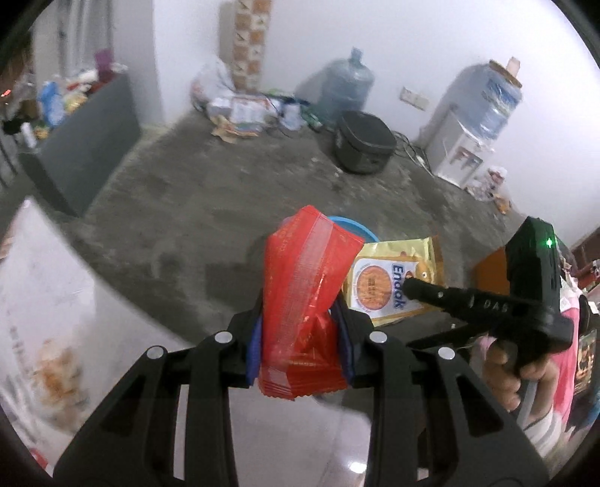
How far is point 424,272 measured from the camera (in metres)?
0.21

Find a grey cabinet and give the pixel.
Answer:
(86, 142)

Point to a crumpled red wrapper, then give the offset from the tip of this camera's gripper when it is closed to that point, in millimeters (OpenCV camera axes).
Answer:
(304,300), offset (1, -9, -37)

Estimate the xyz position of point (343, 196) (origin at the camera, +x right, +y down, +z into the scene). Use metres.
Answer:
(0.170, -0.169, 0.923)

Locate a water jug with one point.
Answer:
(349, 90)

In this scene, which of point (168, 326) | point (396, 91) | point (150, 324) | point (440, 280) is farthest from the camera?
point (396, 91)

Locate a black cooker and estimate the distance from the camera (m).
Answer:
(364, 142), 0.843 m

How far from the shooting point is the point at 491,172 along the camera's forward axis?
3.675 feet

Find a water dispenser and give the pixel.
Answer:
(473, 142)

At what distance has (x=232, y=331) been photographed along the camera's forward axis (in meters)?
0.08

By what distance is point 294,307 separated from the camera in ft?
0.30

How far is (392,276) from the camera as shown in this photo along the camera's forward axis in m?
0.21

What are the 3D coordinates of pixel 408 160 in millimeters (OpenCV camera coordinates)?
(616, -446, 1177)

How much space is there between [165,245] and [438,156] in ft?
4.69

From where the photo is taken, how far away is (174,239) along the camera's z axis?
70.3cm

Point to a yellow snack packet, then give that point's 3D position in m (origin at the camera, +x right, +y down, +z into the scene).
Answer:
(390, 285), at (0.088, 0.047, 0.213)

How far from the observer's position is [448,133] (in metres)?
1.02

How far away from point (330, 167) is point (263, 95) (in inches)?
24.32

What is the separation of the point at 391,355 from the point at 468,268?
111.0 cm

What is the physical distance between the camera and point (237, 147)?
970 millimetres

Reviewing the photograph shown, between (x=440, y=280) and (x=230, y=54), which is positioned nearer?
(x=440, y=280)

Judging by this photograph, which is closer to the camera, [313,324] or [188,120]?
[313,324]

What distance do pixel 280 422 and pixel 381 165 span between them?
3.345 feet
